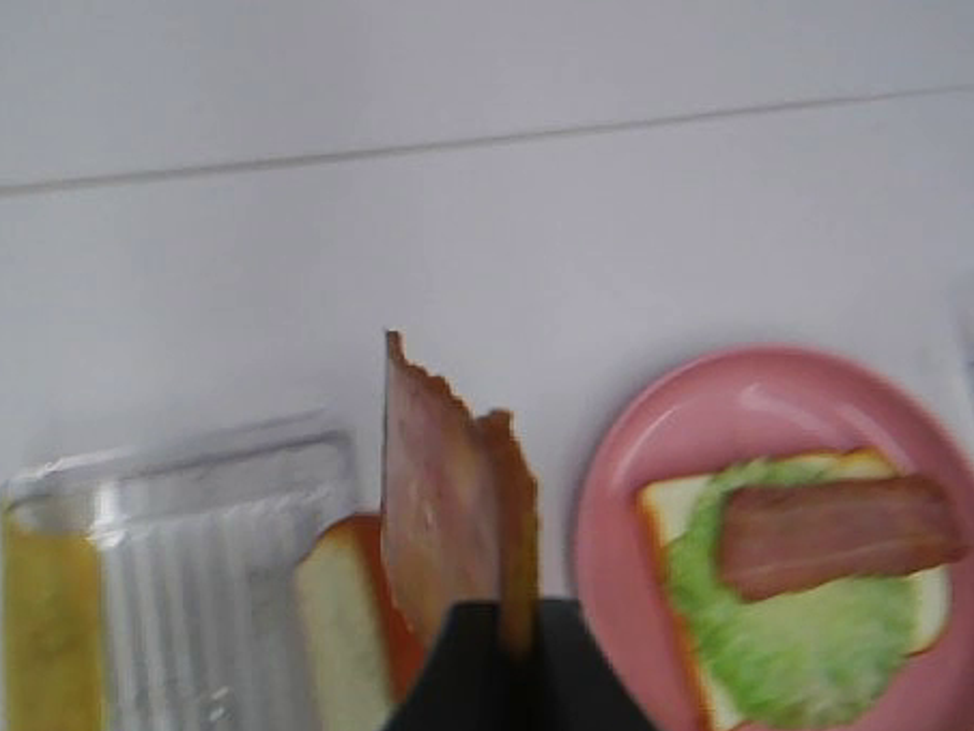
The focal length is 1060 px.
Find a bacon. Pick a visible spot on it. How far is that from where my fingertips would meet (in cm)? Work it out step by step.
Where the fingertips would meet: pixel (504, 676), depth ≈ 12.1 cm
Bacon: pixel (803, 536), depth ≈ 47.1 cm
Ahead = object depth − fingertip depth = 47.1 − 12.1 = 35.0 cm
Right of the fingertips ≈ 13.2 cm
Down from the fingertips ≈ 3.0 cm
Distance = √(ahead² + right² + down²) = √(35.0² + 13.2² + 3.0²) = 37.5 cm
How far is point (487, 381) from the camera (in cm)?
50.4
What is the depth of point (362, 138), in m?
0.531
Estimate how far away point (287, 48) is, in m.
0.540
